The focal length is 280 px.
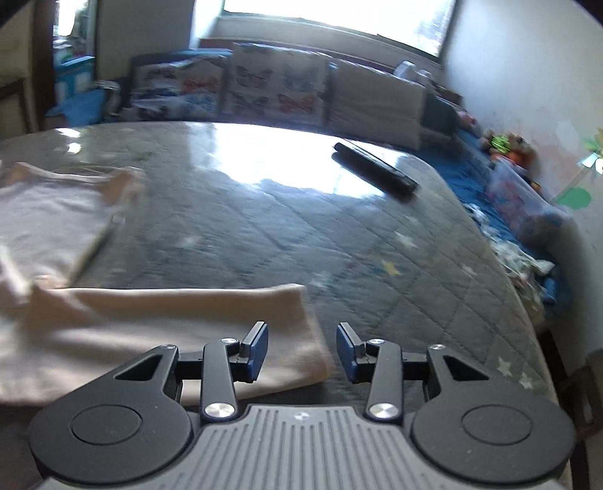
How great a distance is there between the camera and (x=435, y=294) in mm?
257

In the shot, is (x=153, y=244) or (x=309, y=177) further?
(x=309, y=177)

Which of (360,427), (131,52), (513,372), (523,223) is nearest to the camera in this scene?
(360,427)

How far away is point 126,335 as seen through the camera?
0.169 m

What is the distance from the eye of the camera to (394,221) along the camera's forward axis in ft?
1.096

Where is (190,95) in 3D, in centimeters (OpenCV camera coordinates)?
(-64.9, -95.9, 132.2)

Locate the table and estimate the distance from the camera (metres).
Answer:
[301, 225], 0.293 metres

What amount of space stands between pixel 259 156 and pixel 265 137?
0.264ft

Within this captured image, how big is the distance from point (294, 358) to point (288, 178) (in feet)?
0.818

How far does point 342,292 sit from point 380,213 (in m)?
0.147

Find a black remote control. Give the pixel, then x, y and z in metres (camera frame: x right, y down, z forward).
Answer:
(372,172), at (0.111, -0.139, 0.414)

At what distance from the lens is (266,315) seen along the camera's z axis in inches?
7.75

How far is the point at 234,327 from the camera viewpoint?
19.2 centimetres

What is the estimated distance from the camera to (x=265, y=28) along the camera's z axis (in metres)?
1.735

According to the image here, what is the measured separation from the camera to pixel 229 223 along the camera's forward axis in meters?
0.276

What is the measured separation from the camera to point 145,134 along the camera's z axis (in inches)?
15.83

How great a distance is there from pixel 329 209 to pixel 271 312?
6.64 inches

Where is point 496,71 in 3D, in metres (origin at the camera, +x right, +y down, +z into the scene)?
(1.392, -1.350, 1.274)

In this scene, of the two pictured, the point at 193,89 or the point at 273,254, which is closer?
the point at 273,254
